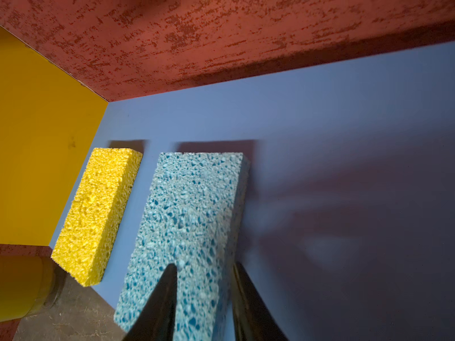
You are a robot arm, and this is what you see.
Prompt: How far is the blue sponge at pixel (188, 235) beyond where the jaws currently end, along the gripper axis? A rough figure will do.
Response: roughly 3 cm

Prompt: How far is the yellow sponge at pixel (82, 251) beyond where the jaws currently end, along the gripper axis? A rough figure will do.
Response: roughly 7 cm

Prompt: Is the yellow sponge at pixel (82, 251) positioned to the left or right of the gripper in this frame?
Response: left

